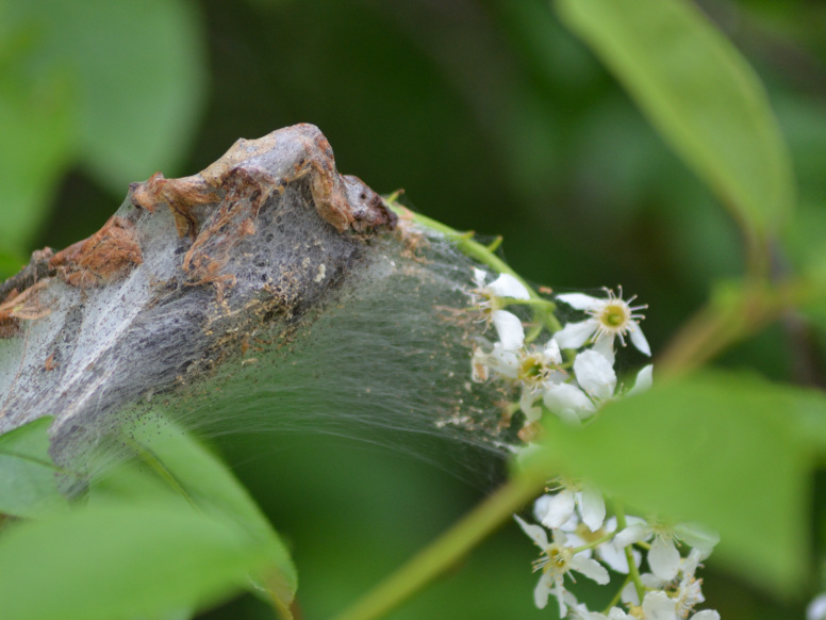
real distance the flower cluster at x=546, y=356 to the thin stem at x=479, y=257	0.8 inches
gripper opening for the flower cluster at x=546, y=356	1.1 inches
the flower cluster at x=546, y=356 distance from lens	7.3 inches
